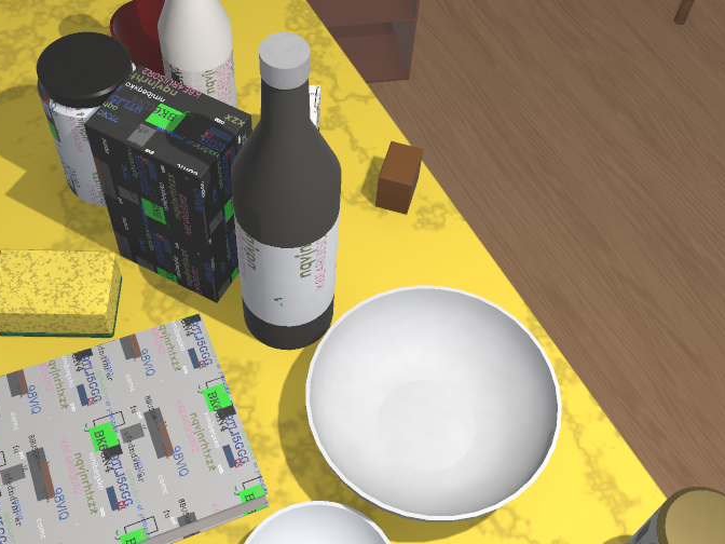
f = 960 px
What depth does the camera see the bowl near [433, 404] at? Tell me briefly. From the viewpoint of this photo, the bowl near [433, 404] is 775 mm away.
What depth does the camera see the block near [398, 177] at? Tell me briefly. From the viewpoint of this photo, the block near [398, 177] is 846 mm away.
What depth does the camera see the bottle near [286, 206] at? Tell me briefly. From the viewpoint of this photo, the bottle near [286, 206] is 638 mm away.
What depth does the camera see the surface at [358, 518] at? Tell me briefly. From the viewpoint of this photo, the surface at [358, 518] is 699 mm away.
